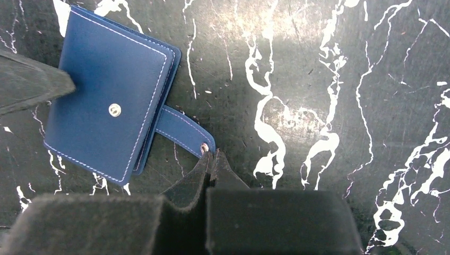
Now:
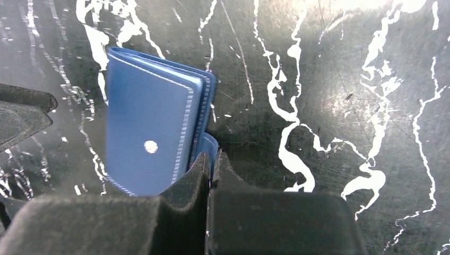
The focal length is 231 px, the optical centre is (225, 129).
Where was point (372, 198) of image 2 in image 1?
[330, 158]
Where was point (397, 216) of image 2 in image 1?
[348, 171]
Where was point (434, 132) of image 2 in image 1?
[369, 98]
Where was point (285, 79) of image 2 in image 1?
[260, 57]
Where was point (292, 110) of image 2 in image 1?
[266, 85]
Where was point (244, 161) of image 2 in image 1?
[223, 135]
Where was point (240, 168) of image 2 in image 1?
[218, 142]
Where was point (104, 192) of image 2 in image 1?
[60, 188]
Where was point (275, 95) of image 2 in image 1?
[251, 71]
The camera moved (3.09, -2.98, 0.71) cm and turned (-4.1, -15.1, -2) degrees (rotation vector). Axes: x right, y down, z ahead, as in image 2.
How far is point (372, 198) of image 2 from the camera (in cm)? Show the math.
Same point in image 1: (330, 158)
Lens distortion: small
Corrected for the turn = (330, 158) rotated by (4.1, 15.1, 2) degrees = (413, 150)
Shift in y = 150 − 198 = -48 px
Pixels from centre = 150 − 129 = 21 px
Depth = (focal length × move down − pixels from centre × move ahead) / shift = (231 × (-2.98) − 21 × 0.71) / (-48) = (-688.38 − 14.91) / (-48) = -703.29 / (-48) = 14.7 cm
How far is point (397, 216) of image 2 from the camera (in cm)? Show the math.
Same point in image 1: (348, 171)
Lens distortion: small
Corrected for the turn = (348, 171) rotated by (4.1, 15.1, 2) degrees = (437, 167)
Shift in y = 167 − 216 = -49 px
Pixels from centre = 167 − 129 = 38 px
Depth = (focal length × move down − pixels from centre × move ahead) / shift = (231 × (-2.98) − 38 × 0.71) / (-49) = (-688.38 − 26.98) / (-49) = -715.36 / (-49) = 14.6 cm
